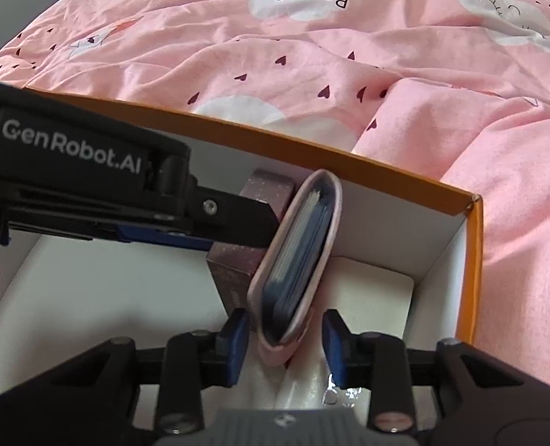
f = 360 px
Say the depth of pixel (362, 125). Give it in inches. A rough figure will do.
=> Maybe 11 in.
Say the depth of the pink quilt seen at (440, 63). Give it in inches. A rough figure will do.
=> Maybe 14 in.
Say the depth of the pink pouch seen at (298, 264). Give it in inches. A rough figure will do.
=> Maybe 5 in.
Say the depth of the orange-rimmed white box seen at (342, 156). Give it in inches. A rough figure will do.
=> Maybe 6 in.
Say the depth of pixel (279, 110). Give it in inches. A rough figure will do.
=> Maybe 11 in.
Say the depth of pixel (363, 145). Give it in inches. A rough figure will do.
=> Maybe 10 in.
